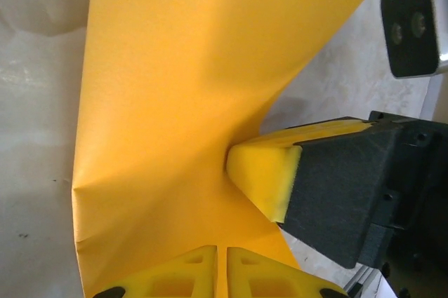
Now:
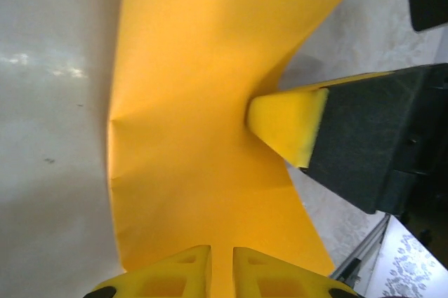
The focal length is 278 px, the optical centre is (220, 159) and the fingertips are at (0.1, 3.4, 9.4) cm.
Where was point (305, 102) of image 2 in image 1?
[280, 158]
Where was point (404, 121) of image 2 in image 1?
[378, 179]
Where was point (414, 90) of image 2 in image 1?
[387, 149]
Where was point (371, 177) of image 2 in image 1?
[347, 232]
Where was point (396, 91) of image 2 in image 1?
[369, 150]
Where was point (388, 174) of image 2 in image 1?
[365, 230]
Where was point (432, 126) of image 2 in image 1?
[409, 182]
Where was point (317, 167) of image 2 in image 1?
[293, 222]
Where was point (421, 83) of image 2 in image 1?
[393, 143]
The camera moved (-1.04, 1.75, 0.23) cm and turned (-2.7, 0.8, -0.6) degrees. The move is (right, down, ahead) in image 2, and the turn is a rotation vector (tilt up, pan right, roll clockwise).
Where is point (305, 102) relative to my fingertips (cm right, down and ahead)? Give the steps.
In image 1: (280, 158)
Lens distortion: small
With the camera's turn undone = (280, 158) rotated by (2.7, -0.8, 0.6) degrees = (276, 146)
Disparity in y = 146 - 102 = 44 px
Pixels from centre = 146 - 159 = -13 px
Depth = (focal length * move down - pixels from centre * move ahead) / disparity = (278 * 1.75 - (-13) * 0.23) / 44 = (486.5 - (-2.99)) / 44 = 489.49 / 44 = 11.1 cm
Right of the camera = (x - centre x) * depth / focal length = (305 - 220) * 11.1 / 278 = 3.4 cm
Down from the camera = (y - centre y) * depth / focal length = (102 - 159) * 11.1 / 278 = -2.3 cm
From the fingertips = (right, down, depth) - fingertips = (3.4, -2.3, 11.1) - (0.1, 3.4, 9.4) = (3.3, -5.7, 1.7) cm
Between the fingers? no
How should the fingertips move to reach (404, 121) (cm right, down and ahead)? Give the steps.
In image 1: (378, 179)
Lens distortion: small
With the camera's turn undone = (378, 179) rotated by (2.7, -0.8, 0.6) degrees = (372, 167)
Disparity in y = 167 - 121 = 46 px
Pixels from centre = 167 - 159 = 8 px
Depth = (focal length * move down - pixels from centre * move ahead) / disparity = (278 * 1.75 - 8 * 0.23) / 46 = (486.5 - 1.84) / 46 = 484.66 / 46 = 10.5 cm
Right of the camera: about 7.1 cm
Down from the camera: about -1.5 cm
From the fingertips = (right, down, depth) - fingertips = (7.1, -1.5, 10.5) - (0.1, 3.4, 9.4) = (7.0, -4.9, 1.1) cm
Between the fingers? no
